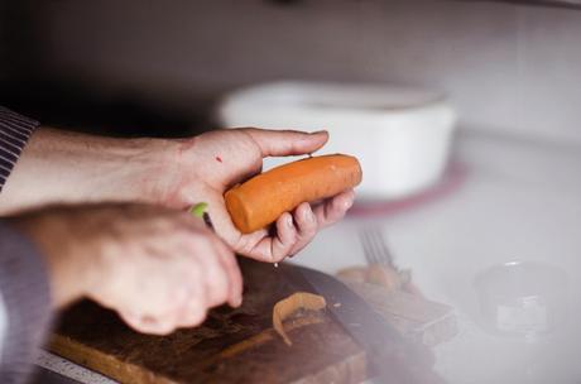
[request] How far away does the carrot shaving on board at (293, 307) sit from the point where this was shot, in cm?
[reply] 110.9
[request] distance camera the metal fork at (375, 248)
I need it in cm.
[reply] 134.2
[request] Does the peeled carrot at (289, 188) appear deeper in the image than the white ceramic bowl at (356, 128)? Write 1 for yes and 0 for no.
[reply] 0
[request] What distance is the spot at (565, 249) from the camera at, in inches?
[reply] 52.4
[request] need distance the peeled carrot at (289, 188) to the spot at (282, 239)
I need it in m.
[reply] 0.068
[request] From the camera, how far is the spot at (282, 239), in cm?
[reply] 119.3
